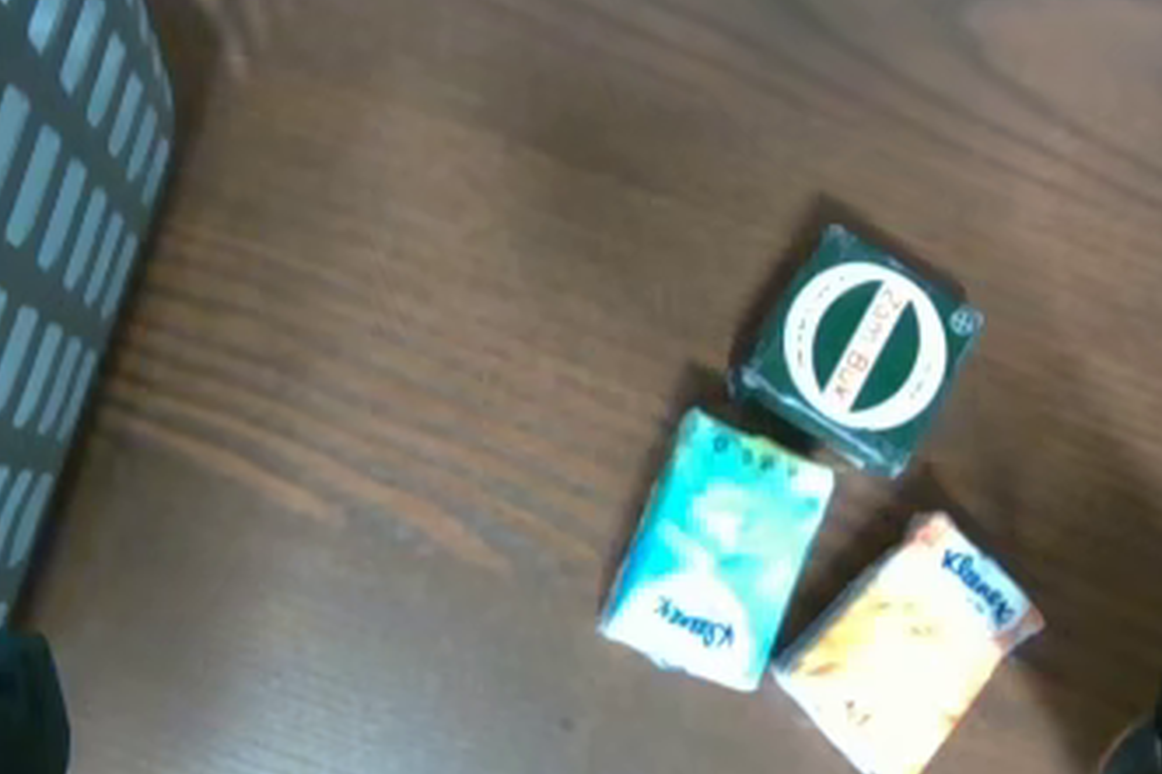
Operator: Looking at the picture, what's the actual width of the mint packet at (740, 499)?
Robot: 0.050 metres or so.
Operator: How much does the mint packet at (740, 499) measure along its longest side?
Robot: Around 0.076 metres long.
